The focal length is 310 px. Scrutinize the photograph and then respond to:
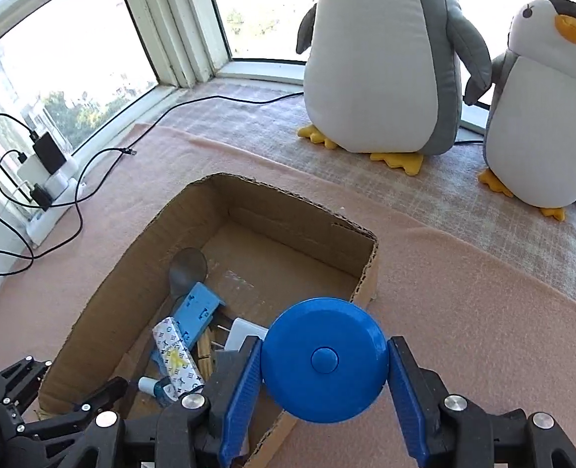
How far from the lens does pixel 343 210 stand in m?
0.279

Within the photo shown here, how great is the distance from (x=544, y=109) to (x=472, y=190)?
119 millimetres

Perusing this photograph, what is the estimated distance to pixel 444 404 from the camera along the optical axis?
6.4 cm

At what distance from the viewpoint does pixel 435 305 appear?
0.679 feet

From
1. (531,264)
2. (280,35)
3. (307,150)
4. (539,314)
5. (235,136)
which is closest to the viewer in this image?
(539,314)

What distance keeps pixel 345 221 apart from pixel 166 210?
0.148m

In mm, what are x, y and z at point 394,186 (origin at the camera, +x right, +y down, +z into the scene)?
(105, -48, 289)

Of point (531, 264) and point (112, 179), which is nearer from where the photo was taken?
point (531, 264)

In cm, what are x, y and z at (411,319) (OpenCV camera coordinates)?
(9.0, 6.2, 20.6)

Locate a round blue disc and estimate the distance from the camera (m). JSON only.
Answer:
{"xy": [325, 359], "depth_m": 0.103}

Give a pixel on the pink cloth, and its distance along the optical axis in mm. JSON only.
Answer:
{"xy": [496, 317], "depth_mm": 189}

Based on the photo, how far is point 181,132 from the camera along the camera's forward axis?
1.450 feet

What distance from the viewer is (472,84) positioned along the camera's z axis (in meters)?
0.227

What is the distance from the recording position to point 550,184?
20.3cm

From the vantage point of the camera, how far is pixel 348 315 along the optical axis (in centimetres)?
10.9

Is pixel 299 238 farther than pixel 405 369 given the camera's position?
Yes

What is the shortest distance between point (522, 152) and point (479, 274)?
12.3 centimetres

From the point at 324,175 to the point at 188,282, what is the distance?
173 mm

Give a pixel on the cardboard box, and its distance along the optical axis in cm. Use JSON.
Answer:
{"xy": [362, 238], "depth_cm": 18.6}

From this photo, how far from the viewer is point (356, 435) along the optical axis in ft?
0.545
